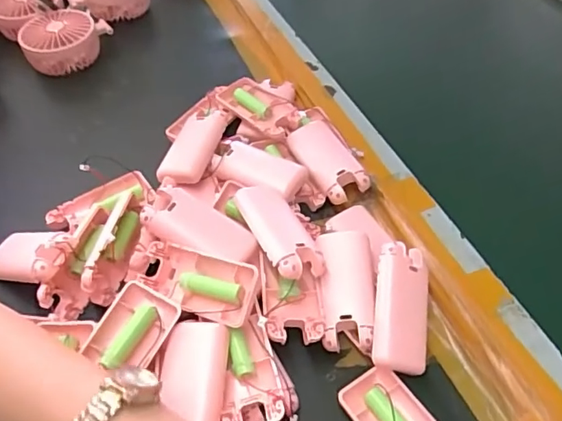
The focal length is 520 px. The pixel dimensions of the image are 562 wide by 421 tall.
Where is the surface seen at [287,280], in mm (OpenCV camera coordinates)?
(5, 53, 394)

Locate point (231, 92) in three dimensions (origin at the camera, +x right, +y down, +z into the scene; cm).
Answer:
(-5.2, -12.5, 54.6)

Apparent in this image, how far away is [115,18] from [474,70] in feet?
1.938

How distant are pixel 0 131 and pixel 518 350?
21.70 inches

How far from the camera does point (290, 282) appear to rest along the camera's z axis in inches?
15.54

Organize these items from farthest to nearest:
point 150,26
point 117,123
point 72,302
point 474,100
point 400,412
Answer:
1. point 474,100
2. point 150,26
3. point 117,123
4. point 72,302
5. point 400,412

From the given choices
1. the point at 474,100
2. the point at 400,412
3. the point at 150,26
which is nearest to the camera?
the point at 400,412

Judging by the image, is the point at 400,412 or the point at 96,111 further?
the point at 96,111

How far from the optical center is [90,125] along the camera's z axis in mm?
574

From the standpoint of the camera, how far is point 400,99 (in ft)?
3.246

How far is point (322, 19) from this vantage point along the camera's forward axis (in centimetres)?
94.6

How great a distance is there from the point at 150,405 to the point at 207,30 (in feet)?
1.732

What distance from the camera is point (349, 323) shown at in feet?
1.260

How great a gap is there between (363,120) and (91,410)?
42.2 centimetres

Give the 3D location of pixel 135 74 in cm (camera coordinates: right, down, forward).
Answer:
(-18.2, -17.0, 64.0)

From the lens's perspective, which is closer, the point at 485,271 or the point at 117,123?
the point at 485,271

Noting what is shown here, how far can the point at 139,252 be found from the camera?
1.317ft

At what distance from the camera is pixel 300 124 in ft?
1.699

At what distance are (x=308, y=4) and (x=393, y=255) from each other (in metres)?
0.676

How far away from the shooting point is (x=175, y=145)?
502 mm

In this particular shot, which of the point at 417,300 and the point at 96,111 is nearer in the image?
the point at 417,300

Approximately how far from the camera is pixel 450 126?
98.4 cm

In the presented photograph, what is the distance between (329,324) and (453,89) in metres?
0.687
